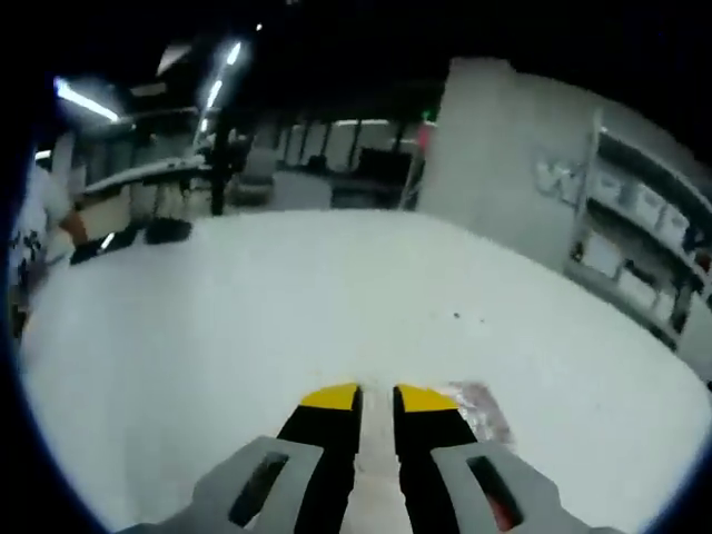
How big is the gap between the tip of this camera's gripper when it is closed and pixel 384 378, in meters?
0.050

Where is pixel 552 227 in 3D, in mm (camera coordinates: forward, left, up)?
(1877, -1877, 505)

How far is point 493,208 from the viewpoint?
2.255 metres

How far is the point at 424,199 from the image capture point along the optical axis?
2683 millimetres

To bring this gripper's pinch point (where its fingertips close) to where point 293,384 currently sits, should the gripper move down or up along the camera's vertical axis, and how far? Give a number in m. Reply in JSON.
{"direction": "down", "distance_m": 0.022}

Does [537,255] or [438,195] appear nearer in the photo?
[537,255]

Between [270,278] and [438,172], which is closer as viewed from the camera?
[270,278]

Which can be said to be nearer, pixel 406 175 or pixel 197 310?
pixel 197 310

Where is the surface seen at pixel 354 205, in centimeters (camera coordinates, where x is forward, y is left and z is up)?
(228.8, 16.9, 71.2)

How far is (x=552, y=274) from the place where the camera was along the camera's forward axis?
59.4 centimetres

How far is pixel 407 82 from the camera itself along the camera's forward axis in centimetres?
263.1

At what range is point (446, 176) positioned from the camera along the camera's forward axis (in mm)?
2445

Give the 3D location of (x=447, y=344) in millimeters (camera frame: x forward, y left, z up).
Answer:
(222, -77, -69)

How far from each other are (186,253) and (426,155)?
9.256 ft

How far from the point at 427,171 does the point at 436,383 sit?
280.0 cm

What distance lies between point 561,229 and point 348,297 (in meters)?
2.564

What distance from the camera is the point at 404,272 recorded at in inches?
14.28

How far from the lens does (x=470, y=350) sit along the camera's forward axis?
21.6 cm

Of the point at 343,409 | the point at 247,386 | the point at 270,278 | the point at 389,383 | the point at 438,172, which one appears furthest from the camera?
the point at 438,172

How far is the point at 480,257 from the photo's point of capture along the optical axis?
1.767ft

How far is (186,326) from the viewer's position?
16.2 centimetres

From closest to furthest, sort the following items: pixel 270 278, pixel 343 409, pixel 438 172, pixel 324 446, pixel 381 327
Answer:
pixel 324 446
pixel 343 409
pixel 381 327
pixel 270 278
pixel 438 172

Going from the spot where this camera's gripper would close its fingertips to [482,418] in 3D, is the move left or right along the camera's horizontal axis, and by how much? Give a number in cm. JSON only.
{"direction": "right", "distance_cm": 7.0}

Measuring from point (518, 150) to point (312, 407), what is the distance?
279.4 centimetres

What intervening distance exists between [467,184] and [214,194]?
251.2 cm

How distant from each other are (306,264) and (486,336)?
0.825 feet

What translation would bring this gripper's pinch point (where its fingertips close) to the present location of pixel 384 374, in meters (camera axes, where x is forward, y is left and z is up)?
(0.047, 0.001, -0.022)
